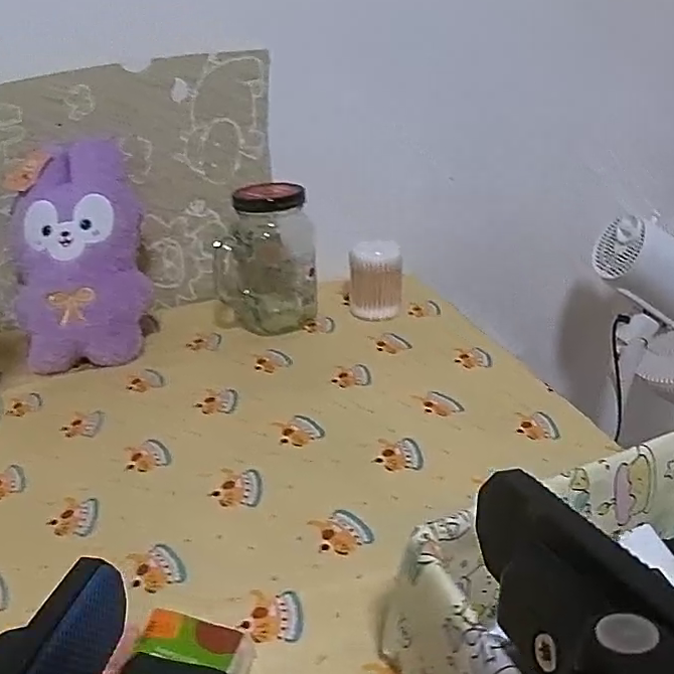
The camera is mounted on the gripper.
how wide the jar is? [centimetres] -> 9.8
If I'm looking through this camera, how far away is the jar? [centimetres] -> 58.6
